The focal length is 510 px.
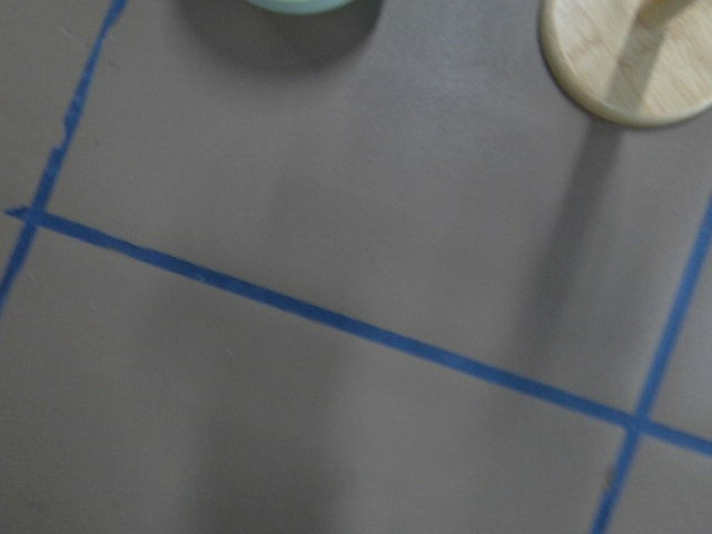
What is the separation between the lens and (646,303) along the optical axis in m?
0.319

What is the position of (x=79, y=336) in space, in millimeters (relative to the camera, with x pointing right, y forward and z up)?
(-173, 319, -44)

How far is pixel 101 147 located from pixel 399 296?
0.208 metres

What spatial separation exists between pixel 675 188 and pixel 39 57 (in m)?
0.404

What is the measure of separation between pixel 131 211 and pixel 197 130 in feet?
0.213

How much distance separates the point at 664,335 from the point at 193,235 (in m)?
0.300

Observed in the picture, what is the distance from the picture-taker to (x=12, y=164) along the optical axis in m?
0.319

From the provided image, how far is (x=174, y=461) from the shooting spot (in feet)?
1.046

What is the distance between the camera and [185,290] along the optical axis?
12.58 inches

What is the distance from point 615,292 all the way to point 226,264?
242 mm

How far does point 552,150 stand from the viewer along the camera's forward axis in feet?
1.046

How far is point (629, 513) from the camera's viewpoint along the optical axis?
1.043 ft

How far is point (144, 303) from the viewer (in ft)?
1.048

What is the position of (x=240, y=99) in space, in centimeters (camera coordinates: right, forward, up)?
(-7.2, 32.0, 10.3)

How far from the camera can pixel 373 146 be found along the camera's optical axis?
31.9 centimetres

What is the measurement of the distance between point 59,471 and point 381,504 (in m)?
0.200

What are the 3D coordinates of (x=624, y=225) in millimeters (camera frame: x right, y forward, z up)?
(166, 319, 25)

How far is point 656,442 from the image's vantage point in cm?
31.8
